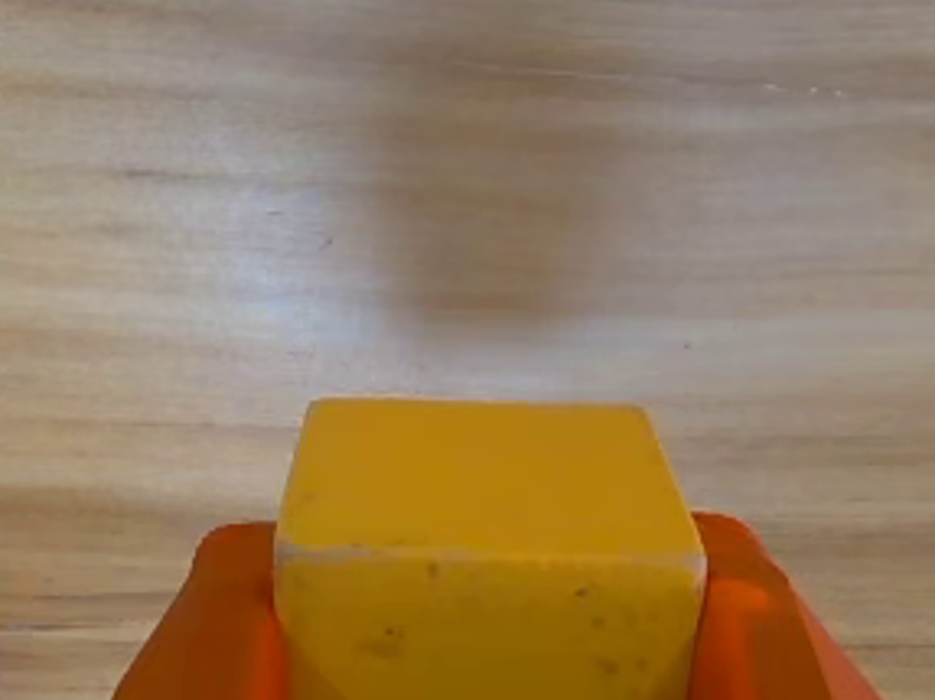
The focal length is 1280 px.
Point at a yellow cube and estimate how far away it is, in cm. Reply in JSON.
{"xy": [493, 564], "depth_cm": 11.7}
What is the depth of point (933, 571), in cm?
22.8
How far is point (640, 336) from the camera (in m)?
0.210
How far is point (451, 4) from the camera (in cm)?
18.8
